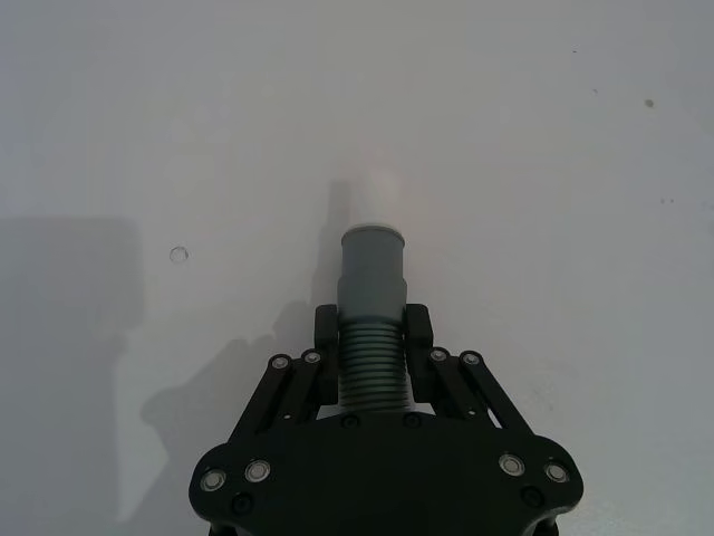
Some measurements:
Query: As seen in the photo, which lies farther from the camera: the smooth grey cuff seen at (374, 274) or the spot at pixel (677, 132)?
Result: The spot at pixel (677, 132)
Query: As seen in the photo, which lies farther from the camera: the counter seen at (558, 168) or the spot at pixel (616, 493)?
Result: The counter seen at (558, 168)
Query: As seen in the photo, which lies farther from the camera: the spot at pixel (223, 260) or the spot at pixel (462, 19)?
Result: The spot at pixel (462, 19)
Query: As seen in the photo, which lies farther from the camera: the spot at pixel (449, 516) or the spot at pixel (688, 365)?
Result: The spot at pixel (688, 365)
Query: depth from camera for the spot at pixel (644, 309)
Result: 0.179 m
Query: In three-dimensional space, how far apart are the smooth grey cuff seen at (374, 274) and the counter seen at (558, 168)?
Result: 0.101 m
Query: Distance between the spot at pixel (688, 365) and the spot at pixel (462, 19) please
Result: 0.186 m
